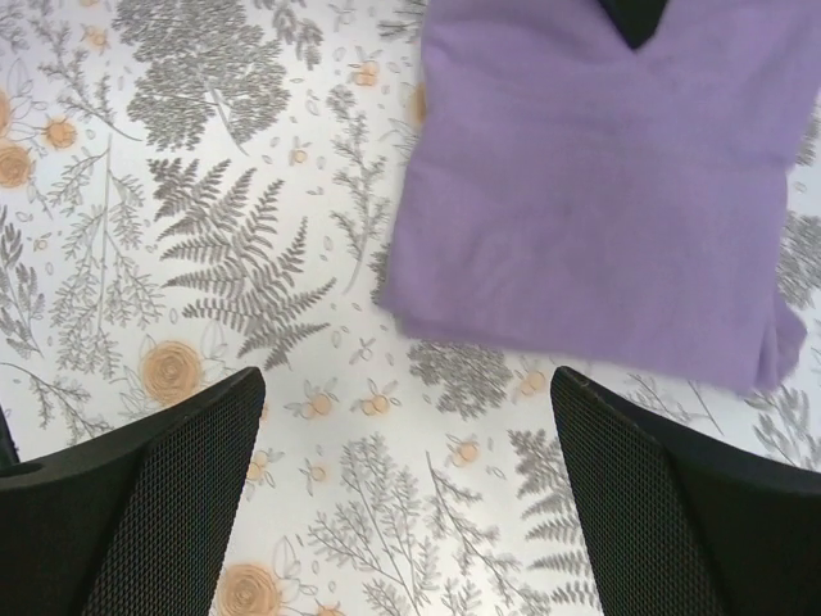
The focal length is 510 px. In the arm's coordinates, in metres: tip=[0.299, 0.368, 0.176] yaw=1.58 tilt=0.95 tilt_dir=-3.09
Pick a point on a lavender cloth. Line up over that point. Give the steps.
Lavender cloth: at (594, 208)
Spot straight below the gripper: (422, 364)
Gap right in the picture: about 0.105 m
Gap up in the picture: about 0.095 m
Picture right, in the arm's axes = (cos(yaw), sin(yaw)) = (cos(1.58), sin(1.58)) = (-0.009, 1.000)
Picture up, in the arm's axes = (-sin(yaw), cos(yaw)) = (-1.000, -0.009)
Move = gap right * picture right + gap up * picture up = 0.105 * (-0.009, 1.000) + 0.095 * (-1.000, -0.009) = (-0.096, 0.104) m
New position = tip + move = (0.299, 0.368) + (-0.096, 0.104) = (0.203, 0.472) m
Distance to move = sqrt((-0.096)^2 + 0.104^2) = 0.142 m
Lined up before the move (within 0.02 m)? 0.142 >= 0.02, so no
